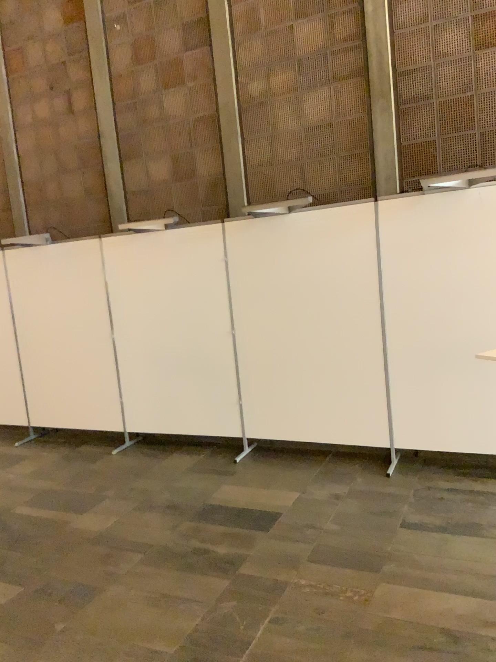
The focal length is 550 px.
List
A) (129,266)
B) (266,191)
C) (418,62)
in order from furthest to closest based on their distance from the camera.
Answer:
(129,266), (266,191), (418,62)

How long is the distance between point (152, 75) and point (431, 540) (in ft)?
13.6

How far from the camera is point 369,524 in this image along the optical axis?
10.6 feet

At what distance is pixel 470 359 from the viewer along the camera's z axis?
376 cm

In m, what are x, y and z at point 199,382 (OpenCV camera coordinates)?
(-0.41, 0.50, 4.73)

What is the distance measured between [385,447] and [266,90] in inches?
114

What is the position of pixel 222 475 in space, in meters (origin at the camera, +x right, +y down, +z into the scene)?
(-0.19, 1.15, 4.19)

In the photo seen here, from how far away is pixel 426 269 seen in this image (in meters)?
3.79

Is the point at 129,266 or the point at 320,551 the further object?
the point at 129,266

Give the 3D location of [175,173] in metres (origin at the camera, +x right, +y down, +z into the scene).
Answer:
(-0.62, -1.30, 4.79)

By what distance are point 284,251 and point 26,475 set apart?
2.76 metres

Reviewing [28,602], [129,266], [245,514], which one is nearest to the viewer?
[28,602]

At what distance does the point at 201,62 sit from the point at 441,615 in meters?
4.19

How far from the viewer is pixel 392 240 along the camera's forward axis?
3867 mm

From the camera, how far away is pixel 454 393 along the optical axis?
384 centimetres

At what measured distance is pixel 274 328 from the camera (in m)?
4.36

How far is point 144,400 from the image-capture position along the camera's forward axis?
500 cm

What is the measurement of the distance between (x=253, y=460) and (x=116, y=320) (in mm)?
1745

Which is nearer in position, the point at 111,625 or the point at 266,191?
the point at 111,625

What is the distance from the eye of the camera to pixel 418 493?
11.7 feet

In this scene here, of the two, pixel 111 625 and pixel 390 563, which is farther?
pixel 390 563

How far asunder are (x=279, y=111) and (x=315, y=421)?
8.00ft

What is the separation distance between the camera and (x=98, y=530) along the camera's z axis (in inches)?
137
